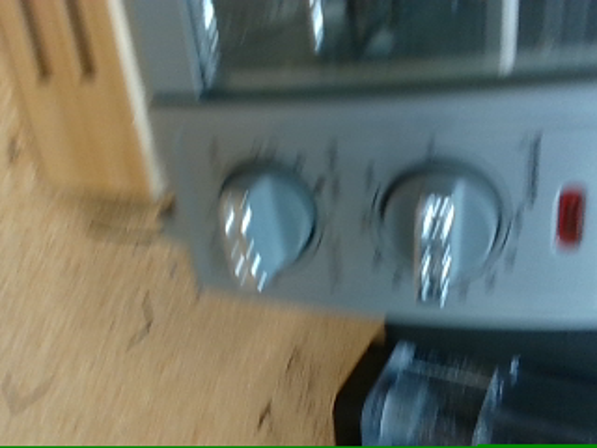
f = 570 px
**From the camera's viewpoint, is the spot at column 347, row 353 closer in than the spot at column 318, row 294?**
No

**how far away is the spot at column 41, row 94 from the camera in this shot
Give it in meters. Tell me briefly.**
Close to 0.230 m.

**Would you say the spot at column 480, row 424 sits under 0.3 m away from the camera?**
No

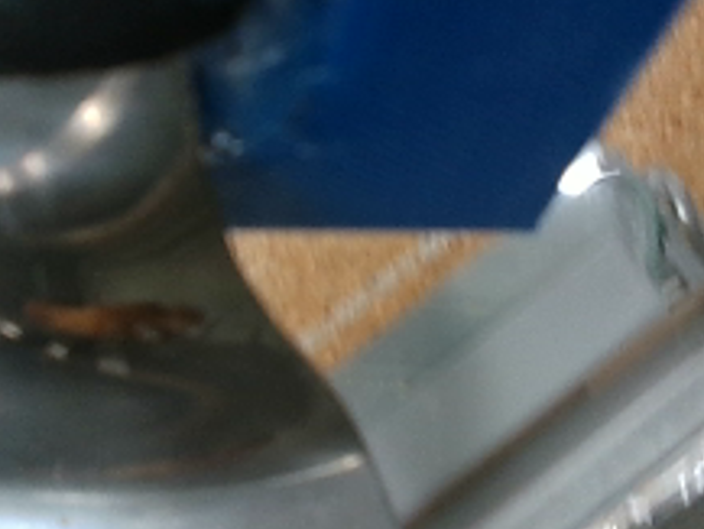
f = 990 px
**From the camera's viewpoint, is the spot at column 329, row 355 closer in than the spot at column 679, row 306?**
No

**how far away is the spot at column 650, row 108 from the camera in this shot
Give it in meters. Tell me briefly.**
Close to 0.219 m.

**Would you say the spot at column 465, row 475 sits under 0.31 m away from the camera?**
Yes

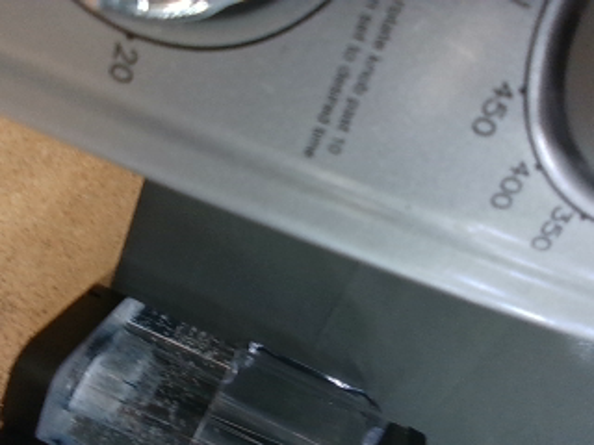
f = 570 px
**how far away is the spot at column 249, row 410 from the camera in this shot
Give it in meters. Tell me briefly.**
Close to 0.459 m.

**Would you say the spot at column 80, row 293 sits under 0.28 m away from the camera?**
No

